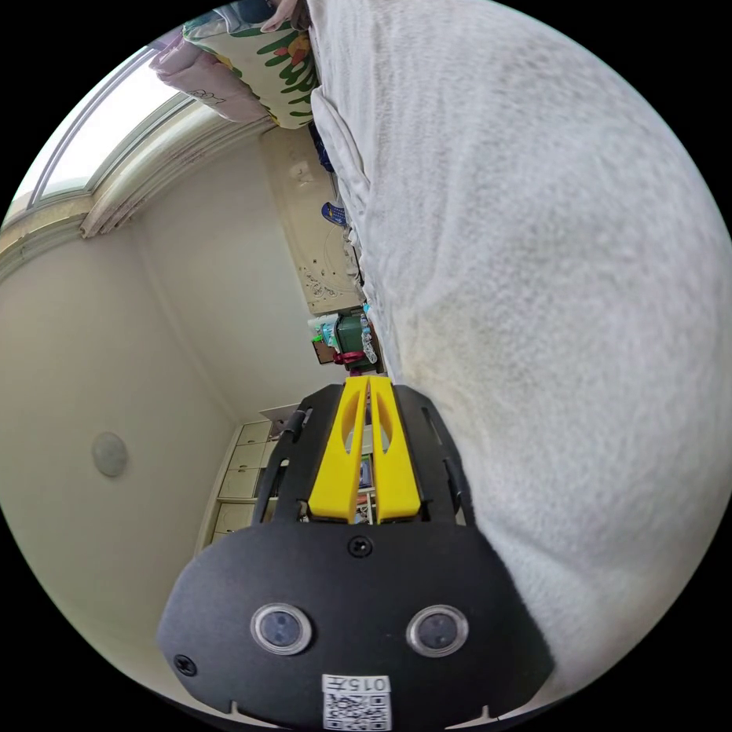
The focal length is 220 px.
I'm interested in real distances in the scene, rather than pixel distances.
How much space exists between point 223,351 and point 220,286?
124.6 centimetres

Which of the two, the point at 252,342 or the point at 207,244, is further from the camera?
the point at 252,342

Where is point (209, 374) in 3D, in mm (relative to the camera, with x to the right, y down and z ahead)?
(-3203, 139, 3850)

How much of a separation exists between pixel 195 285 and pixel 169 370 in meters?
1.611

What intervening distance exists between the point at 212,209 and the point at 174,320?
206.7 centimetres

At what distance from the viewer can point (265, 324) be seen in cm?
342.2

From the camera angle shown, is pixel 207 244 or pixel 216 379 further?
pixel 216 379

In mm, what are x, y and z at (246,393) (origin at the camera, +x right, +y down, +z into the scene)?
(-2530, 568, 4240)

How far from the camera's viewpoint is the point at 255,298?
3.137 m

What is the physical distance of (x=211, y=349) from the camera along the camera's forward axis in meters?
3.525

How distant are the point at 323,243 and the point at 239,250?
124.3 centimetres

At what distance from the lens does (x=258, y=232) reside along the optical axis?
256.8cm

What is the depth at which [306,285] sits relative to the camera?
10.370ft

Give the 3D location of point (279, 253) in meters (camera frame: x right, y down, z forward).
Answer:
(-1.239, -1.622, 2.803)

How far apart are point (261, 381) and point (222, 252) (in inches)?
97.08

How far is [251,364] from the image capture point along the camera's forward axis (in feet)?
12.562

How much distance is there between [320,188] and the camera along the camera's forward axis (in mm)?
2342

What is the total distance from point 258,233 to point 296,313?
1363 millimetres

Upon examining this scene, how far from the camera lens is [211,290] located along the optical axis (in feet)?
9.504

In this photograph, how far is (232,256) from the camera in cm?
267.7
